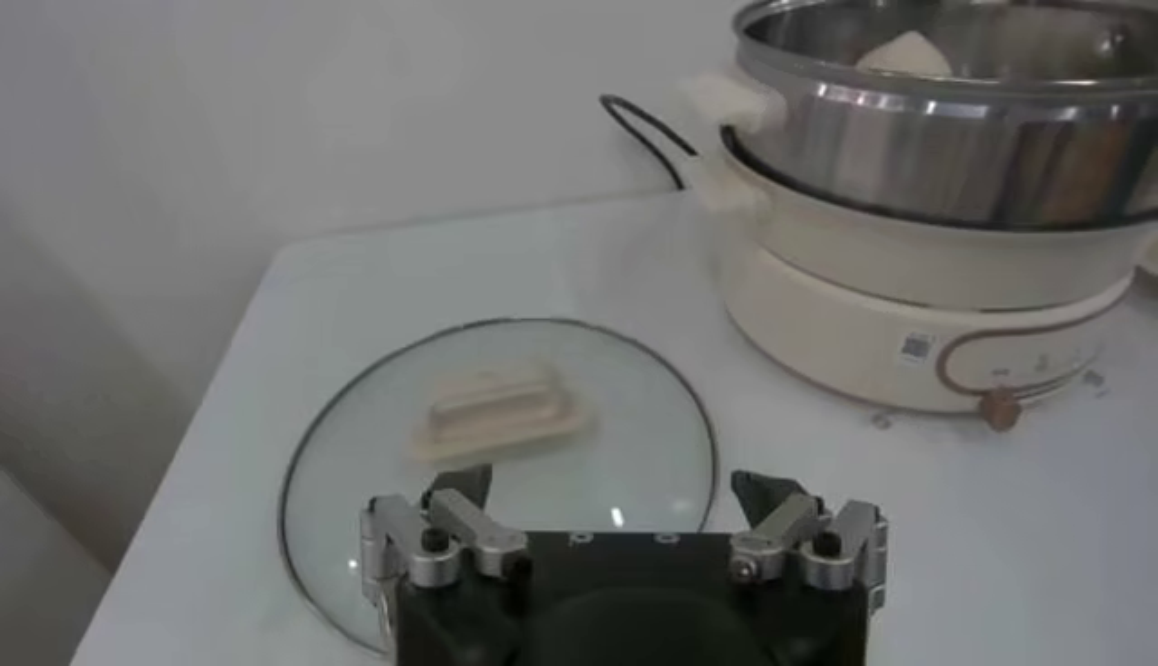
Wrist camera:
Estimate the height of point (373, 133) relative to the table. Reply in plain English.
Its height is 101 mm.
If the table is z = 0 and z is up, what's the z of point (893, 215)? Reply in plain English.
It's 148 mm up.
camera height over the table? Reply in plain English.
It's 317 mm up.
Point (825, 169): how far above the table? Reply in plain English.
Its height is 163 mm.
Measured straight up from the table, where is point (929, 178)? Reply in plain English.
It's 171 mm up.
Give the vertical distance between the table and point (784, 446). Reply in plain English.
It's 0 mm up.
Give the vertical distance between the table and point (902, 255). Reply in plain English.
It's 123 mm up.
